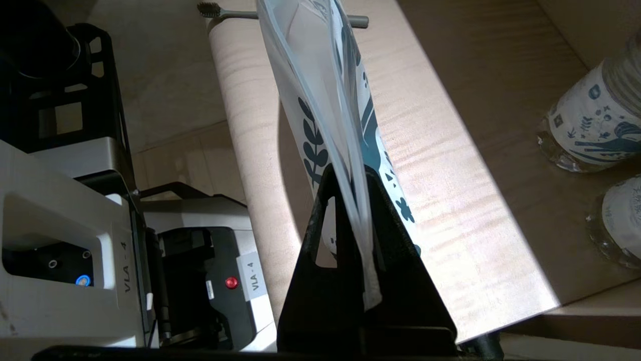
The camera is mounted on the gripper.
Input: Tell me: the point at (531, 28) or the point at (225, 260), which is nearer the camera?
(1) the point at (225, 260) (2) the point at (531, 28)
Output: 2
Input: Depth check: is the point at (620, 35) in front of the point at (138, 82) from the camera's point of view?
(1) No (2) Yes
Output: 2
Input: Checking: how far is the point at (249, 337) from the point at (620, 35)?
(1) 16 inches (2) 29 inches
Output: 2
